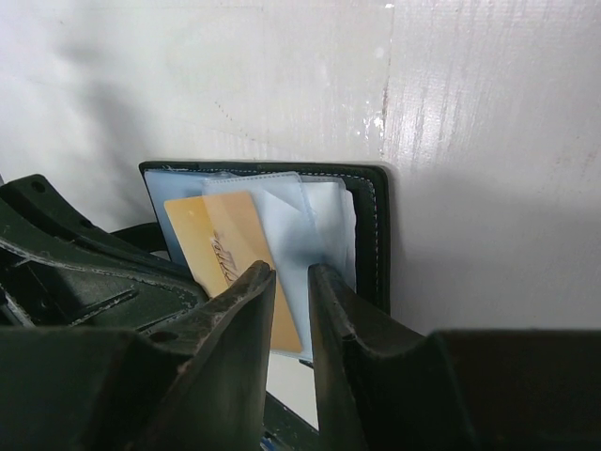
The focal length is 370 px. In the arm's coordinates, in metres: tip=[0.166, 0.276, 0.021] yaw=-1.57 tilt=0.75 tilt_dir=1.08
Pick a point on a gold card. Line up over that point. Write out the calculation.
Gold card: pixel (218, 229)
Where the gripper would land: (293, 267)
Gap right in the image ≈ -0.041 m
Gap up in the image ≈ 0.004 m
Image right, in the arm's axes = (cos(yaw), sin(yaw)) = (cos(-1.57), sin(-1.57)) = (0.001, -1.000)
Image up, in the arm's axes = (-sin(yaw), cos(yaw)) = (1.000, 0.001)
Move = gap right × image right + gap up × image up = -0.041 × (0.001, -1.000) + 0.004 × (1.000, 0.001) = (0.004, 0.041) m
Goal = tip + move = (0.166, 0.276) + (0.004, 0.041) = (0.170, 0.317) m
Distance to move = √(0.004² + 0.041²) = 0.041 m
Lined up before the move (within 0.02 m)? 0.041 ≥ 0.02, so no
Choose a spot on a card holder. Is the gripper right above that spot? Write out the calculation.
Card holder: pixel (366, 180)
Where the gripper would land: (293, 267)
Gap right in the image ≈ 0.025 m
Gap up in the image ≈ 0.043 m
Image right, in the arm's axes = (cos(yaw), sin(yaw)) = (cos(-1.57), sin(-1.57)) = (0.001, -1.000)
Image up, in the arm's axes = (-sin(yaw), cos(yaw)) = (1.000, 0.001)
Move = gap right × image right + gap up × image up = 0.025 × (0.001, -1.000) + 0.043 × (1.000, 0.001) = (0.043, -0.025) m
Goal = tip + move = (0.166, 0.276) + (0.043, -0.025) = (0.209, 0.251) m
Distance to move = √(0.043² + (-0.025)²) = 0.050 m
Lined up (within 0.02 m)? 0.050 ≥ 0.02, so no
